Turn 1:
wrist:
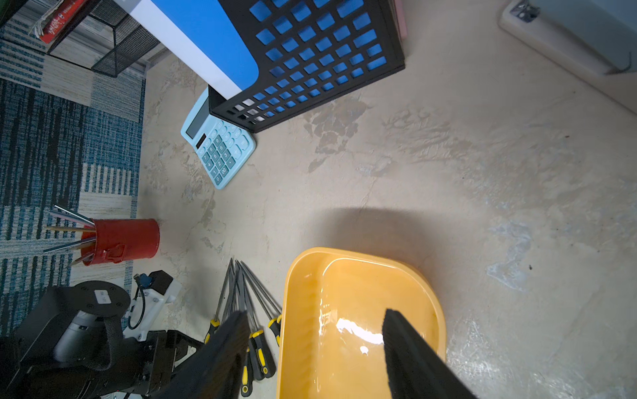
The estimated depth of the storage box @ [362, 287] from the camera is 282 millimetres.
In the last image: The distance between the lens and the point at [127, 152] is 654 millimetres.
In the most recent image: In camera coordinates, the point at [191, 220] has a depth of 486 millimetres.
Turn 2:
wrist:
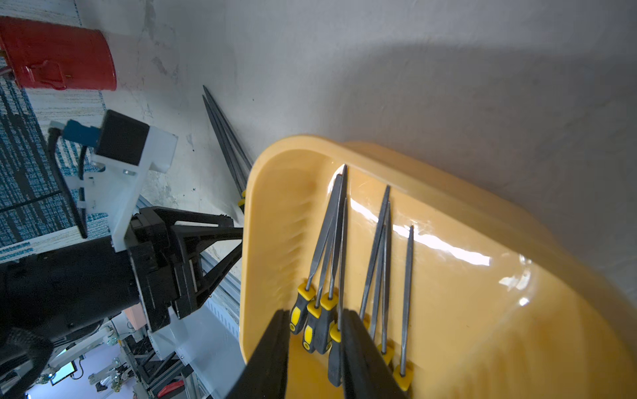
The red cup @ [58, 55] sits 344 millimetres from the camera.
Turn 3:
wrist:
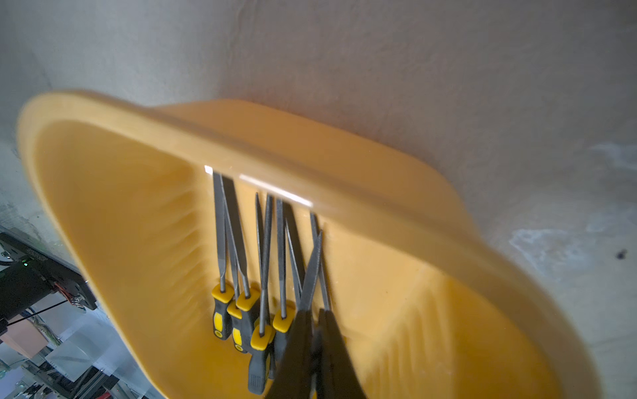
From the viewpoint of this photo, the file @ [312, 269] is 132 millimetres away.
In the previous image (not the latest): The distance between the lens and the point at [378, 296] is 170 millimetres.
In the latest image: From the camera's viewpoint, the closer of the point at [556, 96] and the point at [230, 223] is the point at [556, 96].
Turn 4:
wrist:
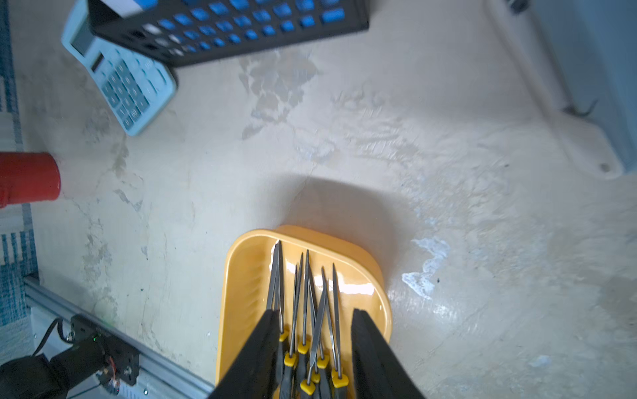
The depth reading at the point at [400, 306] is 239 millimetres.
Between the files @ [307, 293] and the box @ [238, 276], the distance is 83 millimetres.
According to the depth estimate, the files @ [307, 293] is 266 millimetres from the camera.
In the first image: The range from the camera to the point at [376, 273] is 274 millimetres.
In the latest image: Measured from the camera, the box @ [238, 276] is 244 millimetres away.
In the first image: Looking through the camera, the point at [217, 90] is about 338 millimetres away.
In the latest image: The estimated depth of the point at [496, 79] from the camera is 187 millimetres.
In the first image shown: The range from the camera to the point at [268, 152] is 386 millimetres.
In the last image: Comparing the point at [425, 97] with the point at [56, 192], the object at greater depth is the point at [56, 192].
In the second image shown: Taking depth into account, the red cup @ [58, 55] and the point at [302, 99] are 443 millimetres apart.
